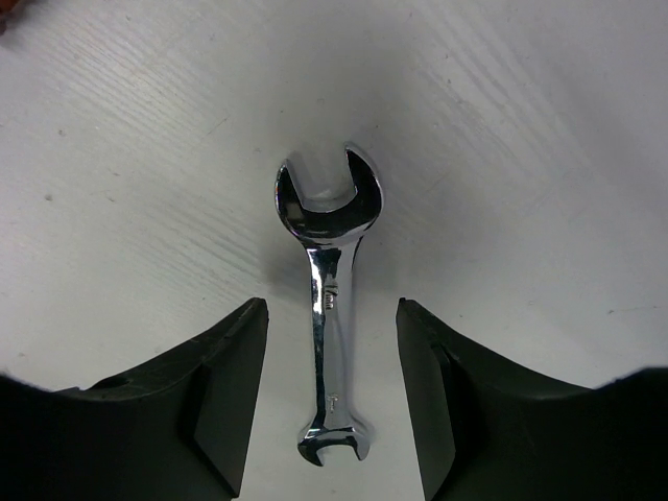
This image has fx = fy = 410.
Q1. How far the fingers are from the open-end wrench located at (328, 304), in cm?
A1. roughly 1.0cm

